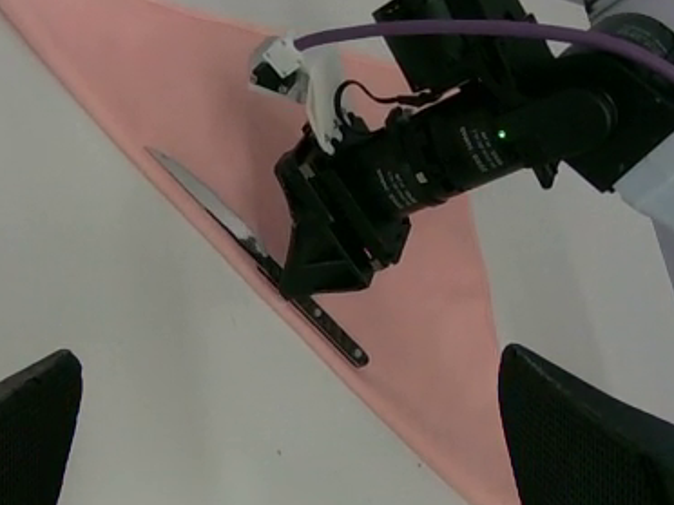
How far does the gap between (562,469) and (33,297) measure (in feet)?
1.310

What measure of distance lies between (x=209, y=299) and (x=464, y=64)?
0.243 metres

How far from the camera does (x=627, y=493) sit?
0.300 feet

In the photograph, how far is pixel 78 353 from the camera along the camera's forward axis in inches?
17.56

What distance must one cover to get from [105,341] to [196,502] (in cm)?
12.1

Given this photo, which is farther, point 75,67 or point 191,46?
point 191,46

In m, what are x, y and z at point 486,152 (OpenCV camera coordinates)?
(0.083, -0.056, 0.404)

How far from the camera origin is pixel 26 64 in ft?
1.599

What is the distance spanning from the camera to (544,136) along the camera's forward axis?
1.194 feet

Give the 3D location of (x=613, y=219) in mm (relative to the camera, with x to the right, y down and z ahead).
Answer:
(316, -37, 837)

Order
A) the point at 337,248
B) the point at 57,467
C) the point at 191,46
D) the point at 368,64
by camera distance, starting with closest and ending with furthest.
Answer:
the point at 57,467
the point at 337,248
the point at 191,46
the point at 368,64

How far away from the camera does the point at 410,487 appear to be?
55.9 cm

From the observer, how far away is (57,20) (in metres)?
0.510

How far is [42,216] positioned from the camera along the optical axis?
46.1 centimetres

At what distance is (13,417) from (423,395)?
50.7 cm

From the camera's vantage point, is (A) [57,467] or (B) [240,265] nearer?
(A) [57,467]

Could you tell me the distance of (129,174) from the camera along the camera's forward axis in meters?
0.506

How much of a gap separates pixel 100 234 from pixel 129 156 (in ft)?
0.217

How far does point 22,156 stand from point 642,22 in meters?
0.382

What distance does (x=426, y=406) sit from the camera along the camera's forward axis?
0.592 meters

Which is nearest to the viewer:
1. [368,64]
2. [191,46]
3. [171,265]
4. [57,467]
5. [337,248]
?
[57,467]

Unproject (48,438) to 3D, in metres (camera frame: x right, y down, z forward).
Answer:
(-0.052, 0.034, 0.125)

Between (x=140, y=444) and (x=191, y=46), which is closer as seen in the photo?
(x=140, y=444)
